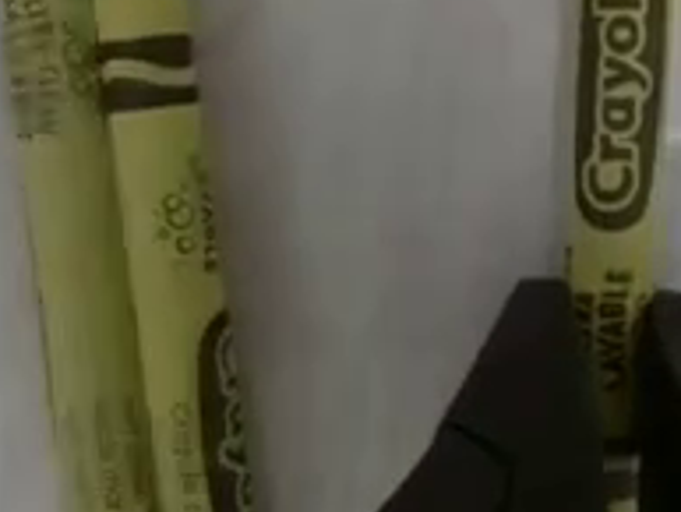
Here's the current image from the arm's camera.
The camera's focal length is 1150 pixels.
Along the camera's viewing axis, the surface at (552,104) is 11 cm out.
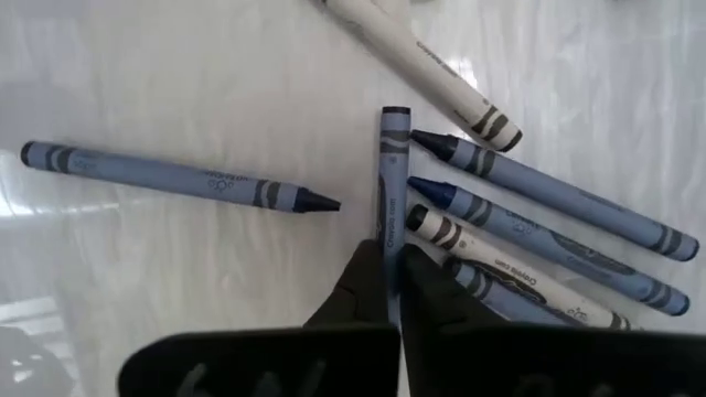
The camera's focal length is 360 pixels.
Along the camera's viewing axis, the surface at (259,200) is 10 cm out.
